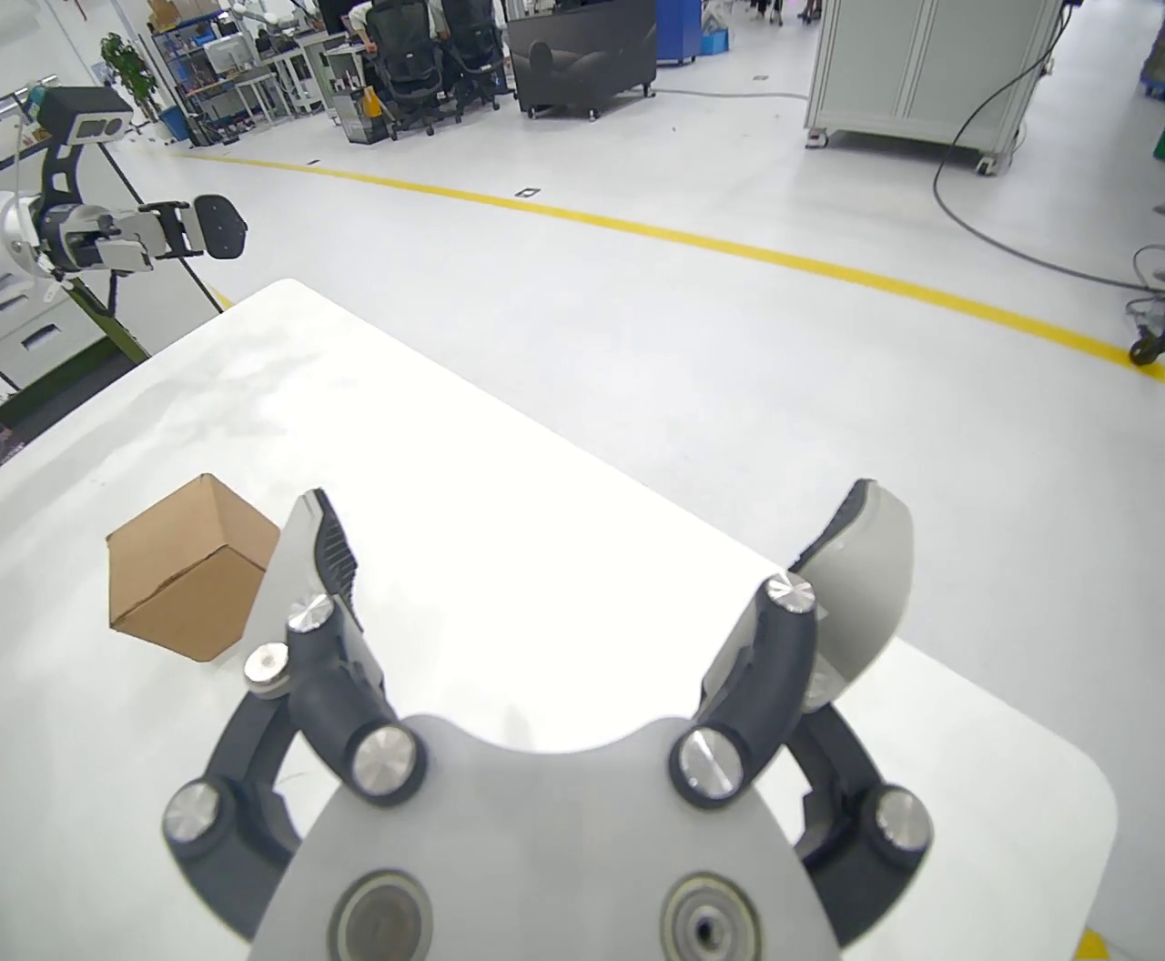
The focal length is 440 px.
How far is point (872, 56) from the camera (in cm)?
178.4
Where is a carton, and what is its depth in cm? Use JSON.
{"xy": [186, 570], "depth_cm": 25.8}
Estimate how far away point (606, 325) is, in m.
1.481
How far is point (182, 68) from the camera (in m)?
3.144
